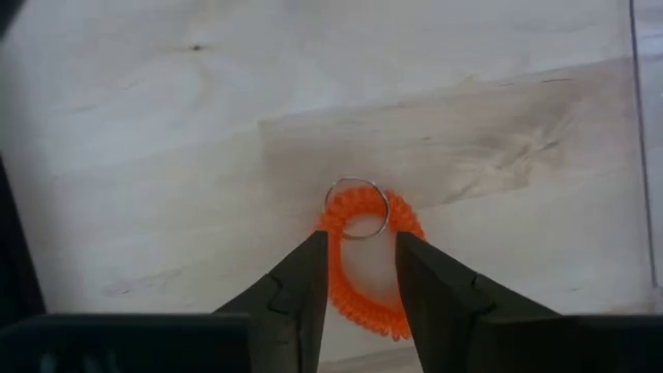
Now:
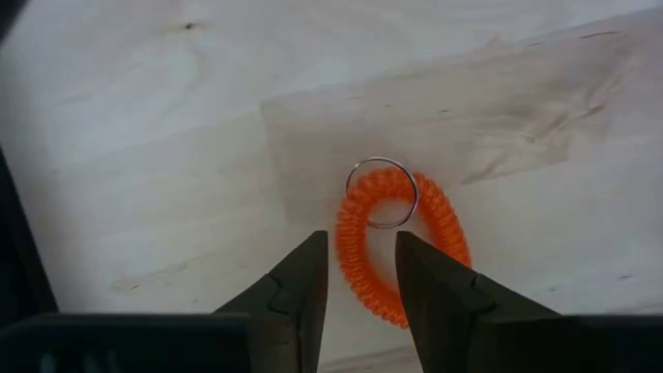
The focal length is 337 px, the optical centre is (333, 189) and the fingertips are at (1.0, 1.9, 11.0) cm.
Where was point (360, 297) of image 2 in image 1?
[335, 304]
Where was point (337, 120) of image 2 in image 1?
[324, 142]
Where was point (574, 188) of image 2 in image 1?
[534, 211]
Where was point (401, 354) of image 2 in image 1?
[381, 358]
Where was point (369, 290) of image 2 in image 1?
[343, 297]
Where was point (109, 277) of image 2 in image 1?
[101, 281]
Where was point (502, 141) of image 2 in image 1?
[473, 167]
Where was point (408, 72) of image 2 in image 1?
[392, 102]
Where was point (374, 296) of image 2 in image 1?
[348, 303]
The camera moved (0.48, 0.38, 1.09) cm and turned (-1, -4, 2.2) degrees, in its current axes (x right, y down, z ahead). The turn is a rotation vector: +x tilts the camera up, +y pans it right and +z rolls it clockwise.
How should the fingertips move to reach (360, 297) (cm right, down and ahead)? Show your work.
Match in image 1: (335, 304)
Lens distortion: small
With the camera's turn undone = (335, 304) rotated by (1, 4, -2.2) degrees = (363, 297)
Parallax in x = 363 - 360 = 3 px, too small to triangulate
Estimated depth ≈ 11.9 cm
Right of the camera = (x - centre x) × depth / focal length = (360 - 333) × 11.9 / 337 = 1.0 cm
Down from the camera = (y - centre y) × depth / focal length = (297 - 189) × 11.9 / 337 = 3.8 cm
From the fingertips = (right, down, depth) - fingertips = (1.0, 3.8, 11.9) - (1.0, 1.9, 11.0) = (0.0, 1.9, 0.9) cm
Between the fingers? no
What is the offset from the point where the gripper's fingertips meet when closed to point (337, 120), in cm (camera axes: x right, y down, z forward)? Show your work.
Match in image 1: (324, 142)
Lens distortion: small
With the camera's turn undone = (324, 142) rotated by (1, 4, -2.2) degrees = (346, 136)
Parallax in y = 136 - 120 = 16 px
Pixels from centre = 136 - 189 = -53 px
Depth = (focal length × move down - pixels from centre × move ahead) / parallax = (337 × 0.38 - (-53) × 1.09) / 16 = (128.06 - (-57.77)) / 16 = 185.83 / 16 = 11.6 cm
Right of the camera = (x - centre x) × depth / focal length = (337 - 333) × 11.6 / 337 = 0.1 cm
Down from the camera = (y - centre y) × depth / focal length = (120 - 189) × 11.6 / 337 = -2.4 cm
From the fingertips = (right, down, depth) - fingertips = (0.1, -2.4, 11.6) - (1.0, 1.9, 11.0) = (-0.9, -4.3, 0.6) cm
Between the fingers? no
